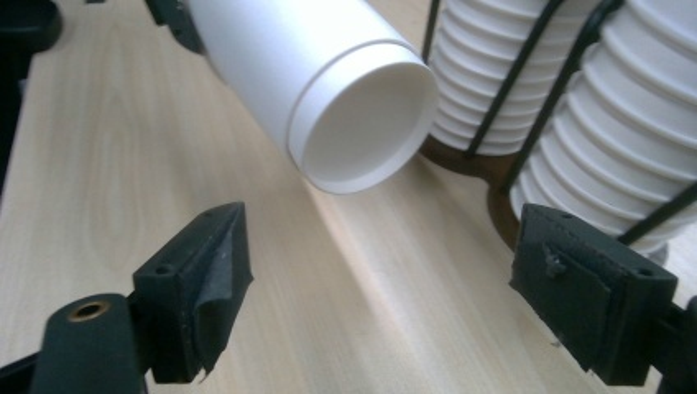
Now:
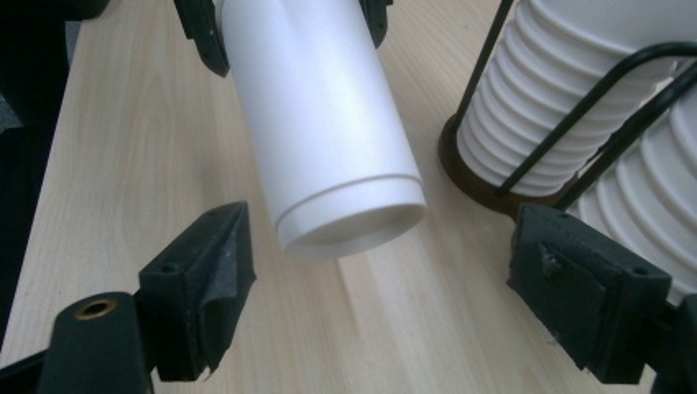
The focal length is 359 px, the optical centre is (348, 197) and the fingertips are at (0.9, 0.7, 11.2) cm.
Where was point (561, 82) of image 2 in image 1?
[502, 31]
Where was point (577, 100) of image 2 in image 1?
[520, 45]
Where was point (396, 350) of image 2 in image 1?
[388, 314]
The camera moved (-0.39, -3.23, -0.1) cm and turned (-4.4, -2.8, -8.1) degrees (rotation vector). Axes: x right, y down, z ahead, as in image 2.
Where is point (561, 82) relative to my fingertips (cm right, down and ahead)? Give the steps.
In image 1: (502, 31)
Lens distortion: small
Corrected for the turn = (502, 31) rotated by (4.4, 2.8, 8.1) degrees = (555, 18)
Parallax in y = 18 - 82 = -64 px
Pixels from centre = 18 - 197 = -179 px
Depth = (focal length * move down - pixels from centre * move ahead) / parallax = (359 * (-3.23) - (-179) * (-0.1)) / (-64) = (-1159.57 - 17.9) / (-64) = -1177.47 / (-64) = 18.4 cm
Right of the camera = (x - centre x) * depth / focal length = (561 - 348) * 18.4 / 359 = 10.9 cm
Down from the camera = (y - centre y) * depth / focal length = (82 - 197) * 18.4 / 359 = -5.9 cm
From the fingertips = (right, down, depth) - fingertips = (10.9, -5.9, 18.4) - (0.9, 0.7, 11.2) = (10.0, -6.6, 7.2) cm
If I closed now, would that point be between the fingertips? no
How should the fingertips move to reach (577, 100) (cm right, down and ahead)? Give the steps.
In image 1: (520, 45)
Lens distortion: small
Corrected for the turn = (520, 45) rotated by (4.4, 2.8, 8.1) degrees = (572, 36)
Parallax in y = 36 - 100 = -64 px
Pixels from centre = 36 - 197 = -161 px
Depth = (focal length * move down - pixels from centre * move ahead) / parallax = (359 * (-3.23) - (-161) * (-0.1)) / (-64) = (-1159.57 - 16.1) / (-64) = -1175.67 / (-64) = 18.4 cm
Right of the camera: about 11.9 cm
Down from the camera: about -5.0 cm
From the fingertips = (right, down, depth) - fingertips = (11.9, -5.0, 18.4) - (0.9, 0.7, 11.2) = (11.0, -5.7, 7.2) cm
If I closed now, would that point be between the fingertips? no
